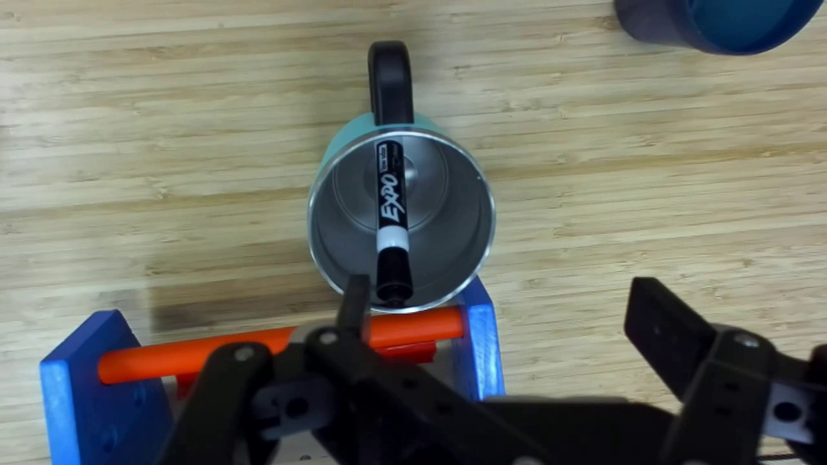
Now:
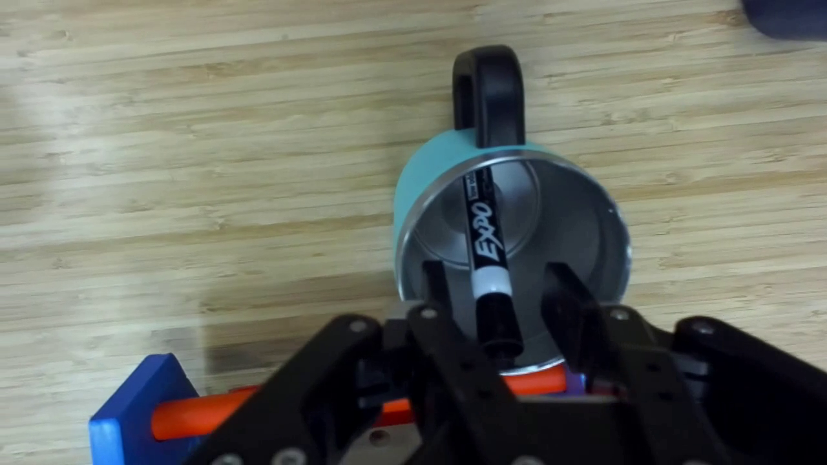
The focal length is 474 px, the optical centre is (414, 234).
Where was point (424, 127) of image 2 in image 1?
[347, 109]
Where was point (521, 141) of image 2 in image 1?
[410, 120]
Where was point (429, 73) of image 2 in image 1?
[351, 62]
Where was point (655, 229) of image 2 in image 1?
[549, 203]
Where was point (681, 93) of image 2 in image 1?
[567, 86]
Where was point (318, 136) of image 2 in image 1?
[253, 115]
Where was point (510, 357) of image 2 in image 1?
[402, 298]
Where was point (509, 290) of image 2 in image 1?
[406, 246]
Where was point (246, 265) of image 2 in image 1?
[188, 232]
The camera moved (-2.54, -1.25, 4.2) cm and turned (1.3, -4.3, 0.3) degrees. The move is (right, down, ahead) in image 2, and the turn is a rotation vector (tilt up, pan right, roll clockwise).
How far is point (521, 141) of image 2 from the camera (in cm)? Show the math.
In image 1: (410, 120)
Lens distortion: small
With the camera's turn undone = (410, 120) rotated by (-1.3, 4.3, -0.3) degrees = (445, 131)
Parallax in x = 445 - 521 = -76 px
Pixels from centre = 445 - 414 = 31 px
Depth = (focal length × move right - pixels from centre × move ahead) / parallax = (474 × (-2.54) - 31 × 4.2) / (-76) = (-1203.96 - 130.2) / (-76) = -1334.16 / (-76) = 17.6 cm
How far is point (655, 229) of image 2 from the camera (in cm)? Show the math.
In image 1: (549, 203)
Lens distortion: small
With the camera's turn undone = (549, 203) rotated by (-1.3, 4.3, -0.3) degrees = (588, 212)
Parallax in x = 588 - 655 = -67 px
Pixels from centre = 588 - 414 = 174 px
Depth = (focal length × move right - pixels from centre × move ahead) / parallax = (474 × (-2.54) - 174 × 4.2) / (-67) = (-1203.96 - 730.8) / (-67) = -1934.76 / (-67) = 28.9 cm
